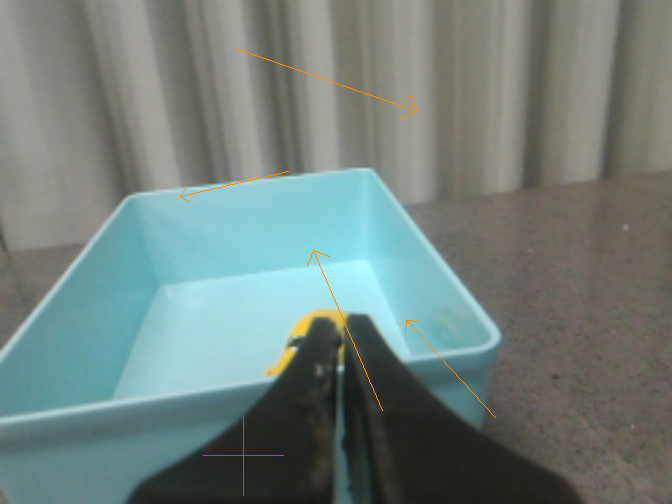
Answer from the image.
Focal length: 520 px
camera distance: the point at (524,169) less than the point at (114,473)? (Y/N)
N
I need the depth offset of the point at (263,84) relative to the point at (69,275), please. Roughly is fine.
From the camera, the point at (263,84) is more distant than the point at (69,275) by 309 mm.
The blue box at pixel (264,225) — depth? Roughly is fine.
Judging by eye, the blue box at pixel (264,225) is 522 mm from the camera.
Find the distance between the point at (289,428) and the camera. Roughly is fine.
From where the picture was taken, the point at (289,428) is about 67 mm away.
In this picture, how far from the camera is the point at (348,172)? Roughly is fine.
Measured from the camera, the point at (348,172) is 515 mm away.
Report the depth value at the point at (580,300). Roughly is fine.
Seen from the camera, the point at (580,300) lies at a depth of 462 mm.
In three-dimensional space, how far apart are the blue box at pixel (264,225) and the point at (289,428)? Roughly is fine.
The straight-line distance between the blue box at pixel (264,225) and the point at (289,428) is 461 mm.
